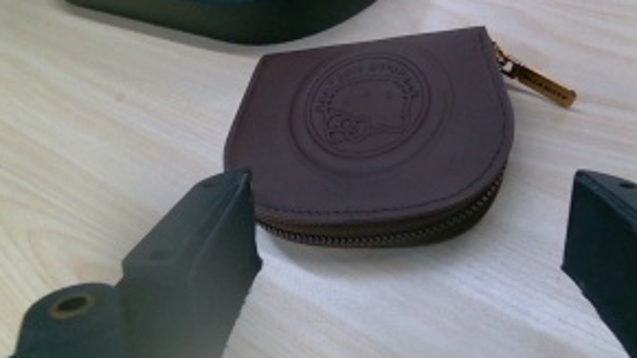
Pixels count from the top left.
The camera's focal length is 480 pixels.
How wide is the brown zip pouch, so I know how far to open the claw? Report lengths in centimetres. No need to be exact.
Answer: Around 11 cm.
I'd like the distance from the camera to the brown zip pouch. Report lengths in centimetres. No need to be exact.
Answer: Around 17 cm.
